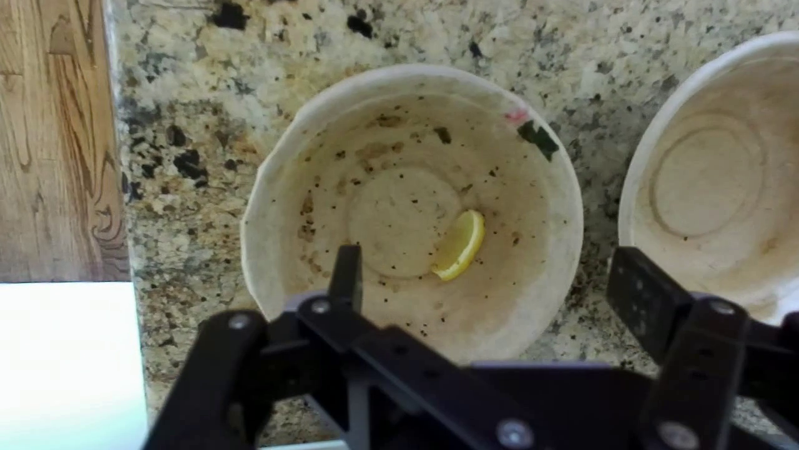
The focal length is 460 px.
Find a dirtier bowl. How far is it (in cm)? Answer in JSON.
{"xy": [394, 212], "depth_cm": 32.3}
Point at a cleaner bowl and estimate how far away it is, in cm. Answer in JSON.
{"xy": [711, 181], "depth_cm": 35.6}
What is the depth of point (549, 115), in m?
0.32
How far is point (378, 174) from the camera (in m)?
0.31
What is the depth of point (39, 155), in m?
1.11
